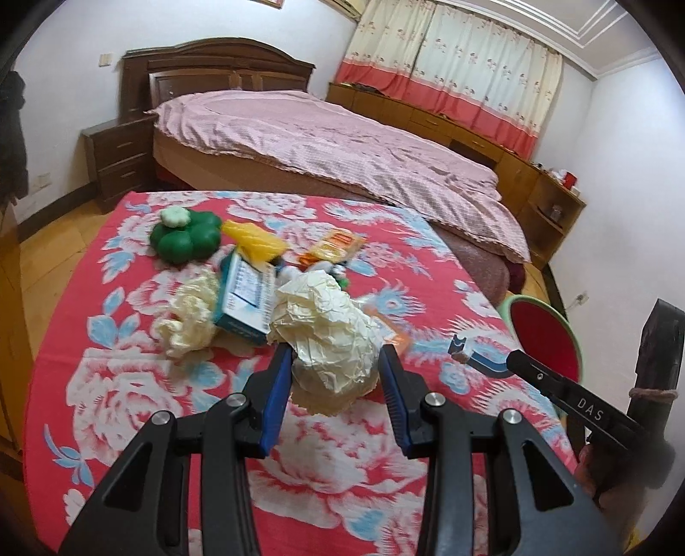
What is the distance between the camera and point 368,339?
119 mm
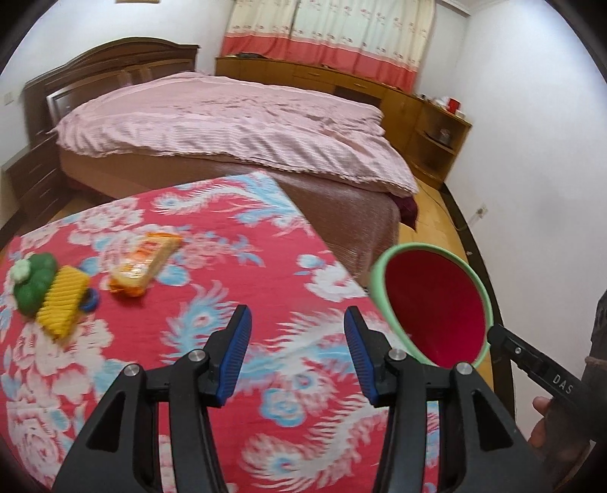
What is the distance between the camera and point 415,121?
2066 mm
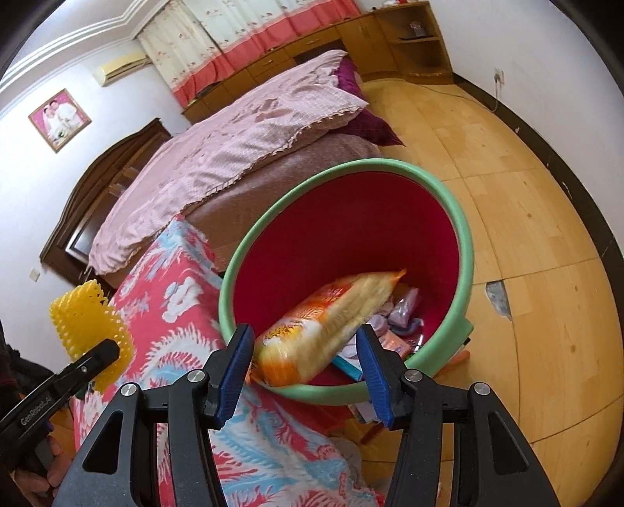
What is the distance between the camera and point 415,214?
240 mm
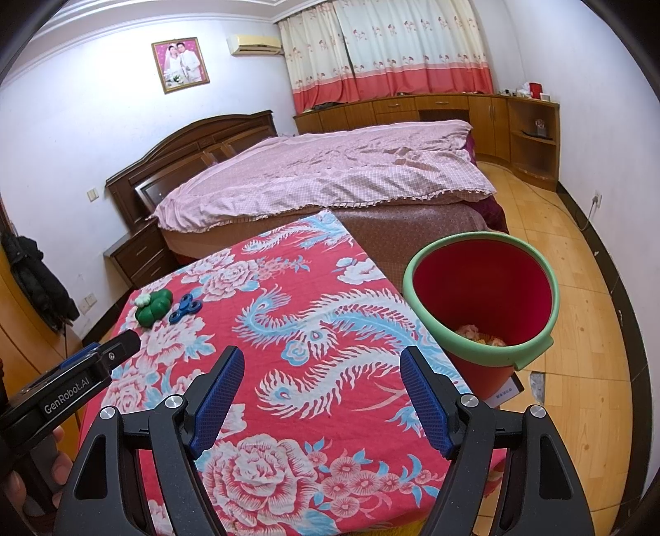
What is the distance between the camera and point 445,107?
2073 mm
